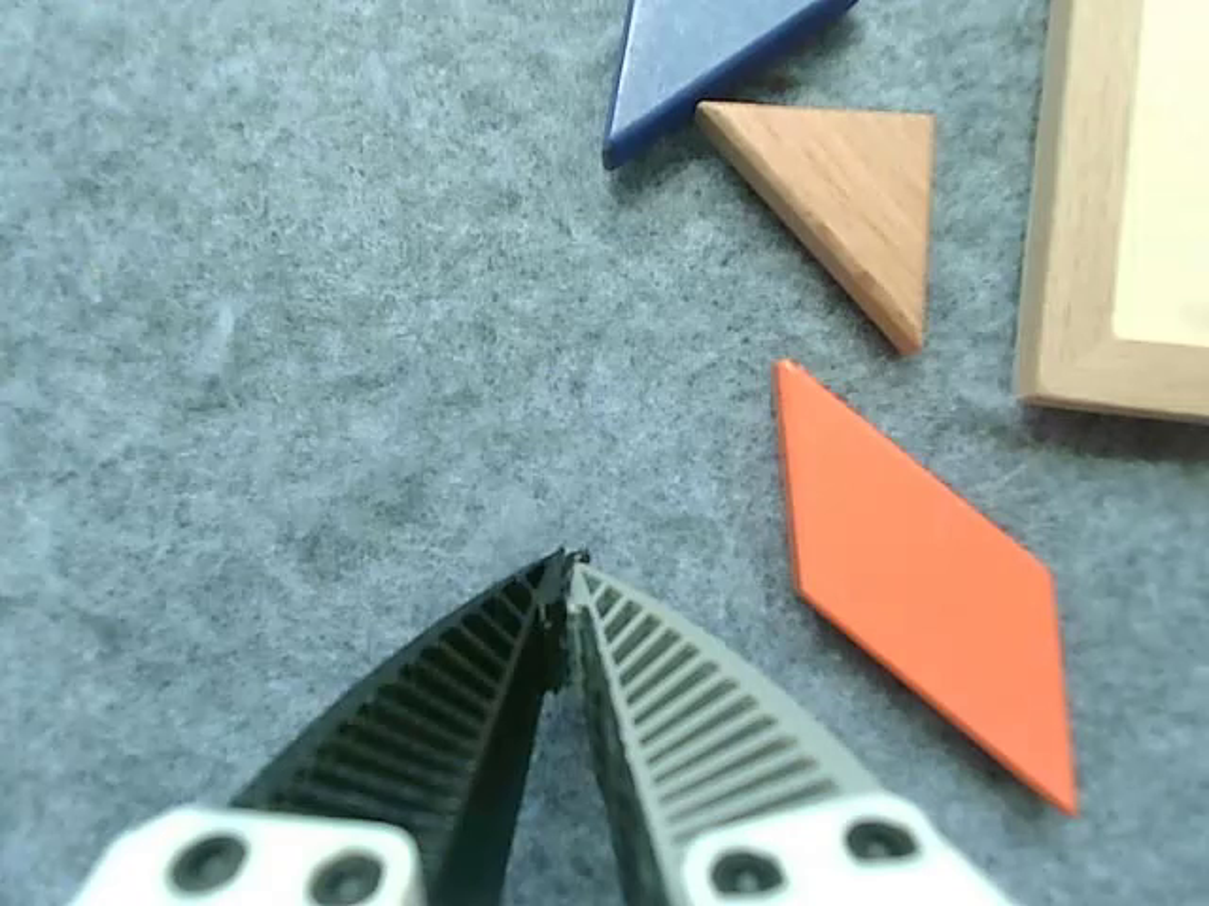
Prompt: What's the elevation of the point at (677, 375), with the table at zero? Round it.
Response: 0.00 m.

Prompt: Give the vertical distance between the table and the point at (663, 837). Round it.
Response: 0.05 m.

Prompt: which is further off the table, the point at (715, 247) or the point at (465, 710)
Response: The point at (465, 710).

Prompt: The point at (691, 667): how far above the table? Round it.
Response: 0.03 m.

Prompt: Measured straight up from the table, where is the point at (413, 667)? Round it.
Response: 0.03 m.

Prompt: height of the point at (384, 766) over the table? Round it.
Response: 0.05 m.

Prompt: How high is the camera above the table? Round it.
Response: 0.13 m.

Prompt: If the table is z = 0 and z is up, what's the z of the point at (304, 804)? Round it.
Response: 0.05 m.

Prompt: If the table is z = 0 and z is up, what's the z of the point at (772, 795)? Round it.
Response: 0.05 m.

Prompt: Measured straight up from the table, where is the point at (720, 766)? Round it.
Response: 0.05 m.

